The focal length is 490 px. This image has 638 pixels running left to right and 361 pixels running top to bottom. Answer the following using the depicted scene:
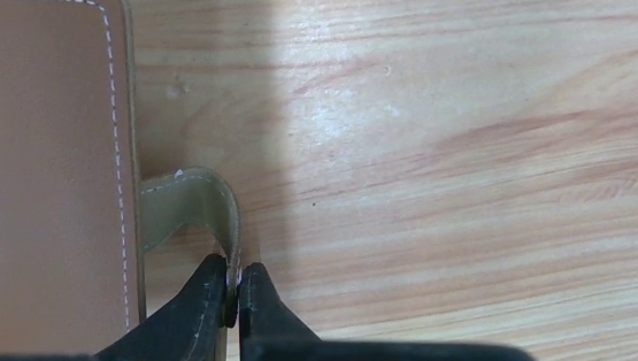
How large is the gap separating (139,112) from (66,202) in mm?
31

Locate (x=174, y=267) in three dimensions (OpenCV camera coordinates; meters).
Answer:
(-0.044, 0.027, 0.145)

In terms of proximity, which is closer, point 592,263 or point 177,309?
point 177,309

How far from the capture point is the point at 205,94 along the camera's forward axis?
5.12 inches

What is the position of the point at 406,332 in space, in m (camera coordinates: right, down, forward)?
(0.028, 0.051, 0.166)

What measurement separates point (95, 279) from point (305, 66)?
0.257 ft

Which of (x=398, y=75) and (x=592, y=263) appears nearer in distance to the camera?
(x=398, y=75)

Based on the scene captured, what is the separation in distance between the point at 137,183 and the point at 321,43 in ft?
0.19

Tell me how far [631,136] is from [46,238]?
16.5 cm

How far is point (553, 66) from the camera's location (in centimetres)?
14.3

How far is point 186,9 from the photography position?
0.402 feet

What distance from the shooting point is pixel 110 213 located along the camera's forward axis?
115 mm

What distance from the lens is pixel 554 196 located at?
0.515 feet

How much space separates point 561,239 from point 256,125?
10.2cm

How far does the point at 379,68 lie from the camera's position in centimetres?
13.6

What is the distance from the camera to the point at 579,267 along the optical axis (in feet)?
0.55

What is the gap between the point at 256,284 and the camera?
11.7 centimetres

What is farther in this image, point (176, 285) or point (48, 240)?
point (176, 285)

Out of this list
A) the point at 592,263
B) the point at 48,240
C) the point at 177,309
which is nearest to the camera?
the point at 177,309

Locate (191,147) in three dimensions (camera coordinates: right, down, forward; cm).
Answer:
(-3.6, -0.9, 13.4)

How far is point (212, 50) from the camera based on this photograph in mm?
127

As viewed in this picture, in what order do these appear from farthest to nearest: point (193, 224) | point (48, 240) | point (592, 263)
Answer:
point (592, 263) > point (193, 224) > point (48, 240)
